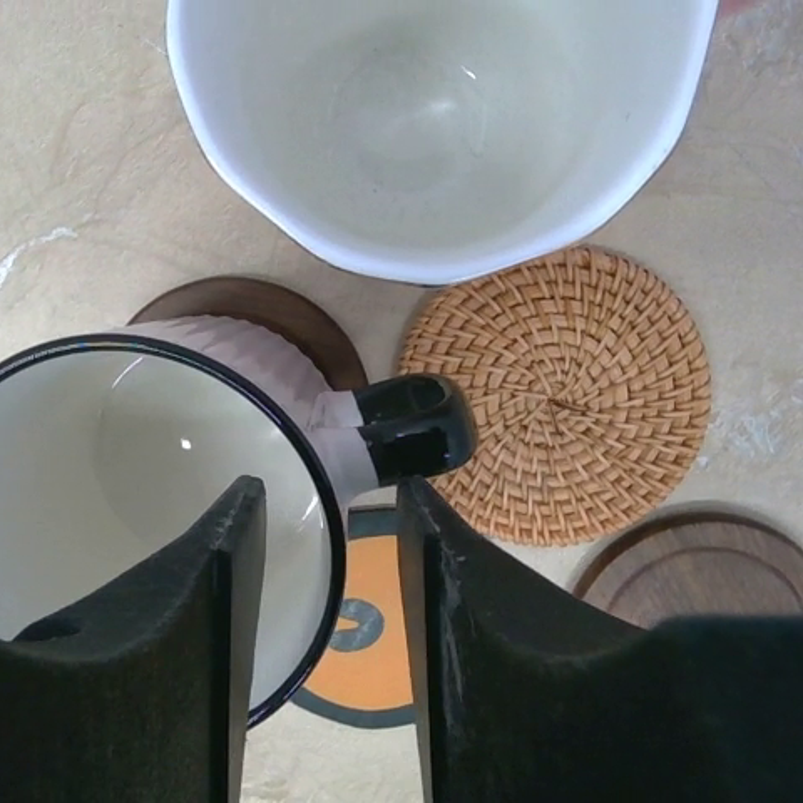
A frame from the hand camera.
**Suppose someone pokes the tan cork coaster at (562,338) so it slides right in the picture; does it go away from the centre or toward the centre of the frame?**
Away from the centre

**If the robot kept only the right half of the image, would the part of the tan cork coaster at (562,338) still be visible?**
Yes

